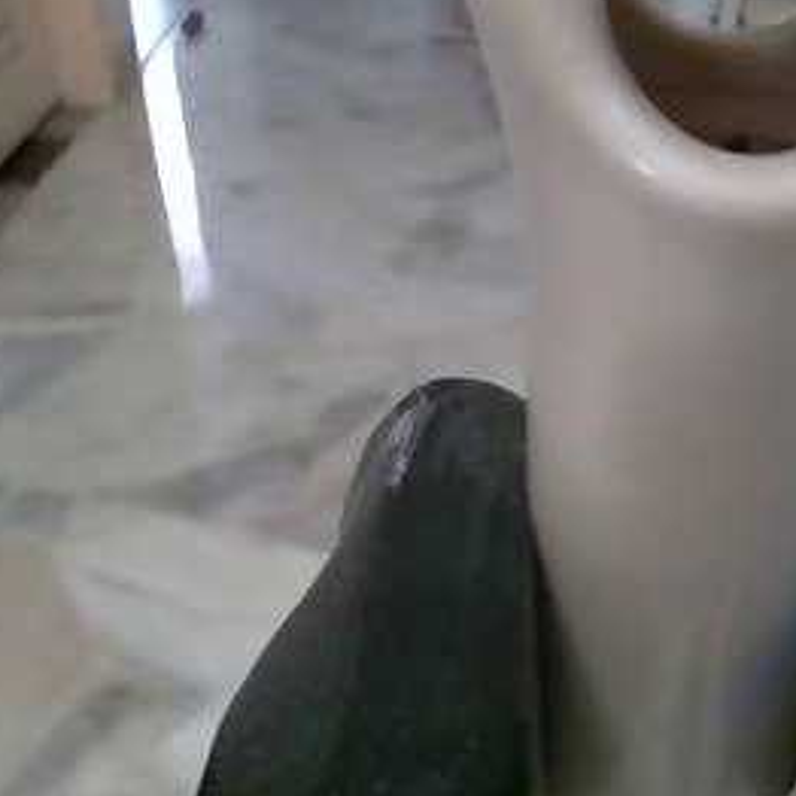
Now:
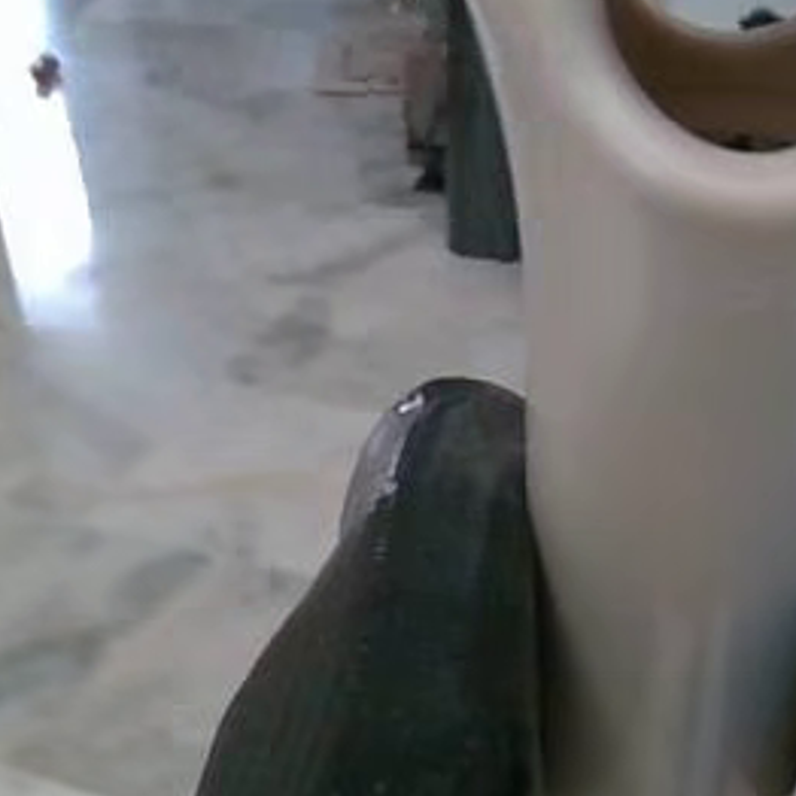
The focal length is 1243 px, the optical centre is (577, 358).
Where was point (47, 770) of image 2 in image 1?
[286, 537]
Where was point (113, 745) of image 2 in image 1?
[336, 522]
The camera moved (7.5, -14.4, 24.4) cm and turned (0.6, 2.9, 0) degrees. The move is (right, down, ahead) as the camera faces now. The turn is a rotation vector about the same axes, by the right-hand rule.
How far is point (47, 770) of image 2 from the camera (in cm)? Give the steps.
In image 1: (286, 537)
Lens distortion: small
Corrected for the turn = (286, 537) rotated by (-0.6, -2.9, 0) degrees = (218, 553)
Disparity in y = 553 - 770 = -217 px
Pixels from centre = 553 - 358 = 195 px
Depth = (focal length * move down - pixels from centre * move ahead) / disparity = (1243 * (-14.4) - 195 * 24.4) / (-217) = (-17899.2 - 4758) / (-217) = -22657.2 / (-217) = 104.4 cm
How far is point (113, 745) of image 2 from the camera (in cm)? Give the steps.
In image 1: (336, 522)
Lens distortion: small
Corrected for the turn = (336, 522) rotated by (-0.6, -2.9, 0) degrees = (270, 537)
Disparity in y = 537 - 745 = -208 px
Pixels from centre = 537 - 358 = 179 px
Depth = (focal length * move down - pixels from centre * move ahead) / disparity = (1243 * (-14.4) - 179 * 24.4) / (-208) = (-17899.2 - 4367.6) / (-208) = -22266.8 / (-208) = 107.1 cm
